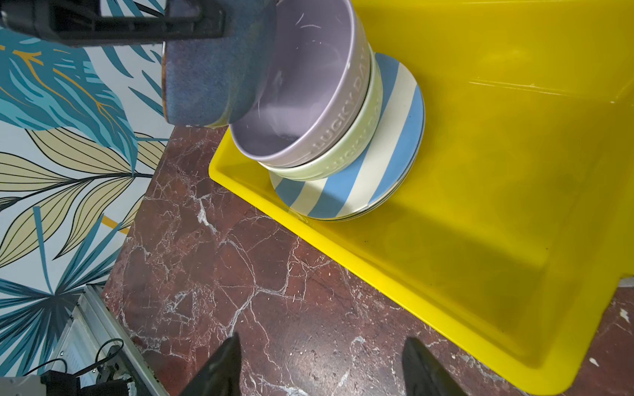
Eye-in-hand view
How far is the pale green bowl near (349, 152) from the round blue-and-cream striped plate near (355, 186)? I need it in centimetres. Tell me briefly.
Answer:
Around 5.5 cm, point to point.
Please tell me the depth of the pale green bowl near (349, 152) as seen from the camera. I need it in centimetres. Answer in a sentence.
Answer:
It's 23.6 cm away.
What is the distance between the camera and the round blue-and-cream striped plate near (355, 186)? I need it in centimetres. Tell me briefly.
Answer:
Approximately 28.2 cm.
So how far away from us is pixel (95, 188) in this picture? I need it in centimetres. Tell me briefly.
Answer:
57.9 cm from the camera.
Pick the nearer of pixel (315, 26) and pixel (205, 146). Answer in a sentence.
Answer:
It's pixel (315, 26).
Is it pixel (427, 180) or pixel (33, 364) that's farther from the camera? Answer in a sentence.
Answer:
Pixel (33, 364) is more distant.
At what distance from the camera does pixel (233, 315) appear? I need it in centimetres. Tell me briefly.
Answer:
37.1 cm.
